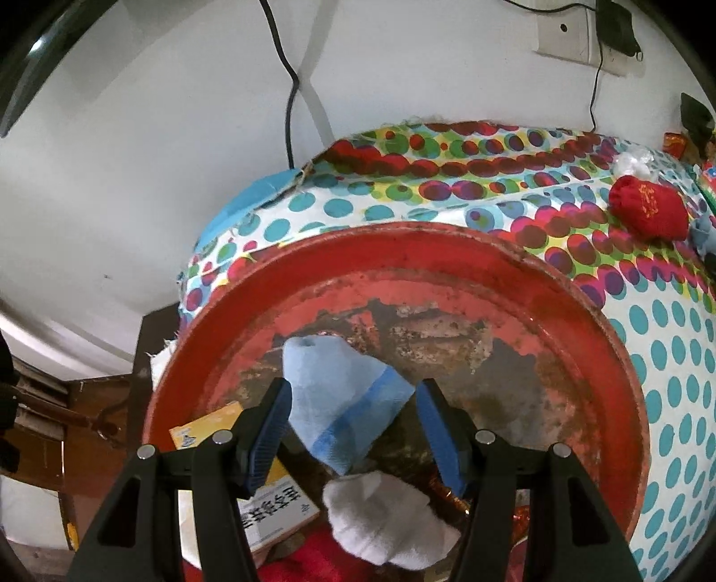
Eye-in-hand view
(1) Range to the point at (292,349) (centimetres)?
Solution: The camera is 14.8 centimetres from the point at (292,349).
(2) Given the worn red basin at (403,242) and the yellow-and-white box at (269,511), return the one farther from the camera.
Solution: The farther one is the worn red basin.
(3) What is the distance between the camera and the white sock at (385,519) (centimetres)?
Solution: It's about 9.6 centimetres away.
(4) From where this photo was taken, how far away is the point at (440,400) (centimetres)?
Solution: Approximately 9.4 centimetres.
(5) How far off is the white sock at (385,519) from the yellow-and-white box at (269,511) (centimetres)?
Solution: Close to 6.0 centimetres.
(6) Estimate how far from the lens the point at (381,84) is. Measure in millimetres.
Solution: I'd say 200 millimetres.
